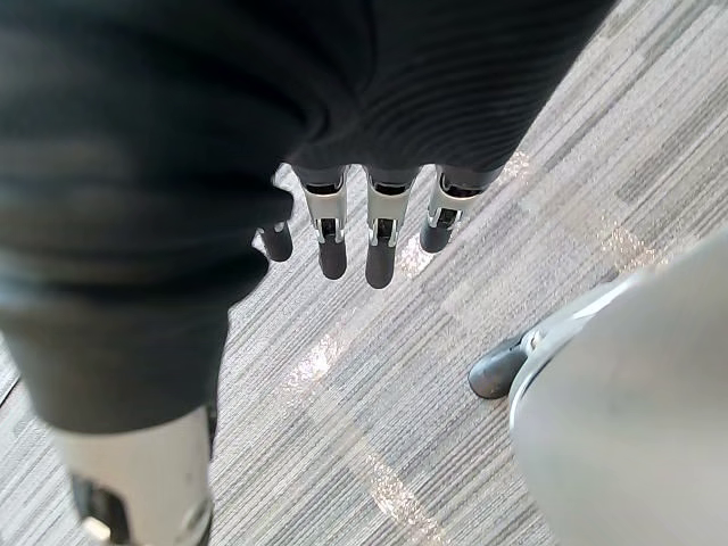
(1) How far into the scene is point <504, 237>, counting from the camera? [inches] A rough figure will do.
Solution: Its depth is about 23in.
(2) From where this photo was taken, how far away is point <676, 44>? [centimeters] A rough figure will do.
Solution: It's roughly 55cm from the lens.
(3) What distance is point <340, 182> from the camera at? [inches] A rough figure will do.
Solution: 5in, roughly.
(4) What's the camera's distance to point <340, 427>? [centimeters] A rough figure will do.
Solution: Point <340, 427> sits about 58cm away.
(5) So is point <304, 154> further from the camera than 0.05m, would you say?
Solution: yep
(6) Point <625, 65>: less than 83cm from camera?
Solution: yep
